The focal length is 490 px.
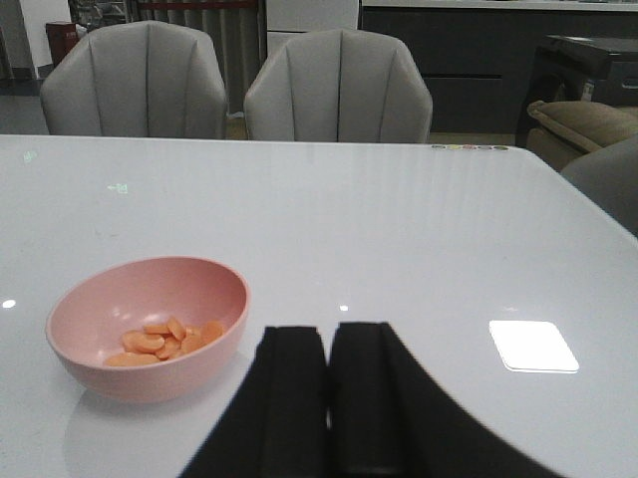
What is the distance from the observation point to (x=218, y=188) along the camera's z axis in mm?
700

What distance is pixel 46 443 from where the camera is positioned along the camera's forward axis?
30.9 centimetres

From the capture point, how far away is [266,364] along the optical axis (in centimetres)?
9.9

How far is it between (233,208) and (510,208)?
0.365 m

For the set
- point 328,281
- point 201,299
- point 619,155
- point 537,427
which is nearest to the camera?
point 537,427

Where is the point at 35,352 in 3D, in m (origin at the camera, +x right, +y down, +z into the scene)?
(-0.218, 0.097, 0.385)

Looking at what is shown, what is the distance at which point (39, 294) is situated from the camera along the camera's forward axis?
45.6 cm

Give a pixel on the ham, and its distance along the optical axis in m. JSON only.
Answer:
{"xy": [164, 342], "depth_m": 0.382}

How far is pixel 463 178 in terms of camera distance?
2.447 feet

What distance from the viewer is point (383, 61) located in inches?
49.81

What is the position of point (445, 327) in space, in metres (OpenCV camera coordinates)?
(0.111, 0.085, 0.422)

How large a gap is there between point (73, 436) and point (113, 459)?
1.39 inches

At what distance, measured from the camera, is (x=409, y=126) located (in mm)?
1227

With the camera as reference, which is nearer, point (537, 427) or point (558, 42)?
point (537, 427)

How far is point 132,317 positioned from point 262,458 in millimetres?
345

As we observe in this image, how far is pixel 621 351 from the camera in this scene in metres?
0.400

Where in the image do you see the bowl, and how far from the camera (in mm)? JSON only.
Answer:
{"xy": [151, 382], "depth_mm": 300}

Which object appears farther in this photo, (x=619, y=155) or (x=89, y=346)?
(x=619, y=155)
